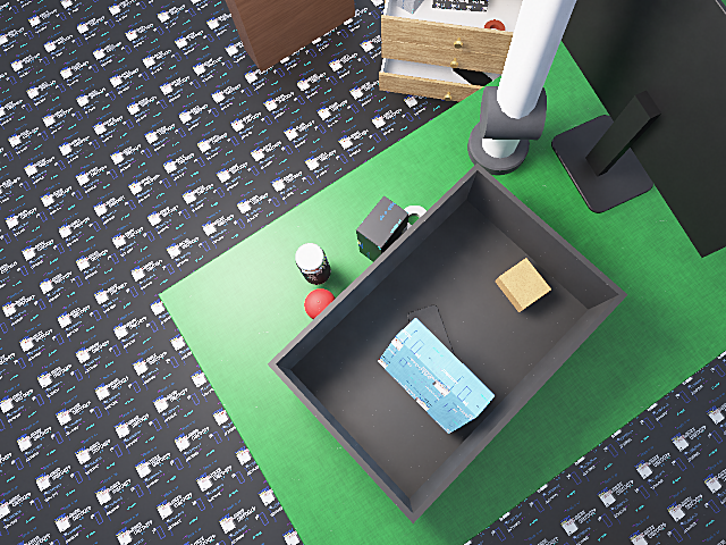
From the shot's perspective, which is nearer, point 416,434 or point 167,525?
point 416,434

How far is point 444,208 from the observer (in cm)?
117.4

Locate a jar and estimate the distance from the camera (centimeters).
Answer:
(313,263), 114.4 centimeters

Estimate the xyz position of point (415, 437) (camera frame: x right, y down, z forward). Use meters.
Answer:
(0.114, 0.358, 1.176)

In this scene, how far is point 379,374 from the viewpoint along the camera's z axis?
121.2 centimetres

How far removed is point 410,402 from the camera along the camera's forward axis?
1194mm

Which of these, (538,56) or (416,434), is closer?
(538,56)

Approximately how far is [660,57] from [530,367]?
0.660m

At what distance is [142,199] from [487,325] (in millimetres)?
1582

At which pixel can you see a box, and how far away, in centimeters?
(522, 285), 120.0 centimeters

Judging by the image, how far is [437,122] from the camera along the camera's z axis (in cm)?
135.8

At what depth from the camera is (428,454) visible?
116.7 centimetres

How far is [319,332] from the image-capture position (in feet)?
3.778

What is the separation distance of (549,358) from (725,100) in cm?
55.8

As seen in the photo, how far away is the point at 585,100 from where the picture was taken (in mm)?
1355

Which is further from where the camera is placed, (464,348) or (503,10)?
(503,10)

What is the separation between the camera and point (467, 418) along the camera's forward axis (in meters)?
1.051

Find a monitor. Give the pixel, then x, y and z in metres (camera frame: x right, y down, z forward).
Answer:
(652, 109), at (0.555, -0.311, 1.037)

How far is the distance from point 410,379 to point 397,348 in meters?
0.090

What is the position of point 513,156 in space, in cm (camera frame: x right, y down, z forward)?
(35.8, -27.7, 129.0)
